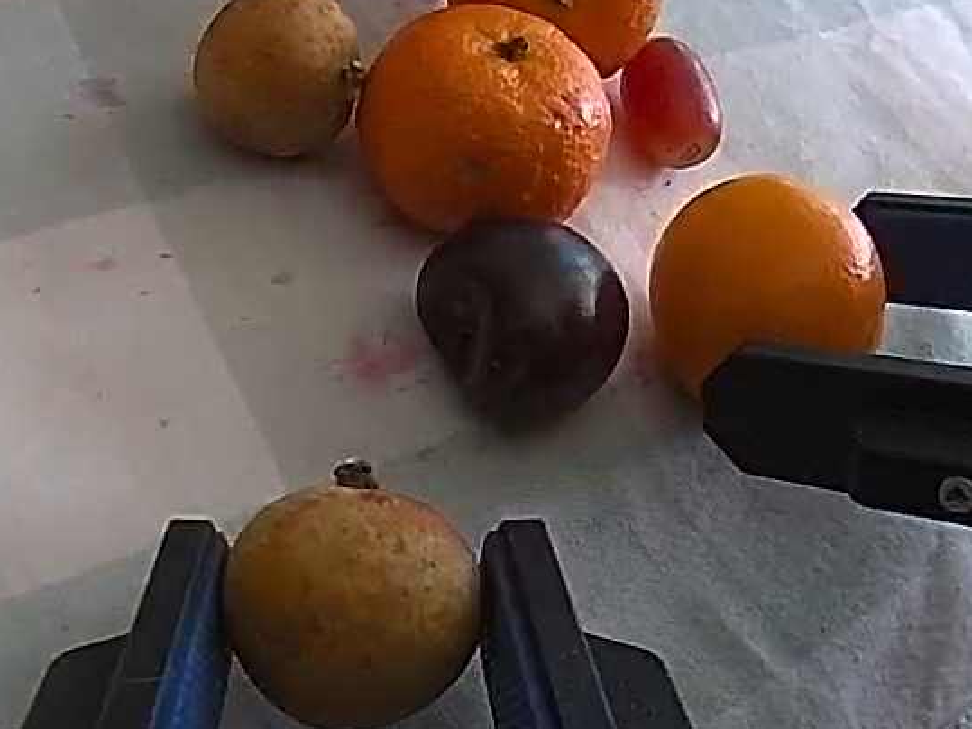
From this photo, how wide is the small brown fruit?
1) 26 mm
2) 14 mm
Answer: 1
